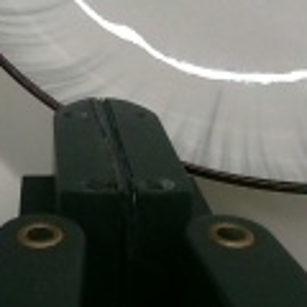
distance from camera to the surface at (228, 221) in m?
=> 0.077
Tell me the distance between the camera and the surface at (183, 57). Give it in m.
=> 0.160
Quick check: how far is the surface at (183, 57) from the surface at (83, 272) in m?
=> 0.105
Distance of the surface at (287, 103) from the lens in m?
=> 0.149
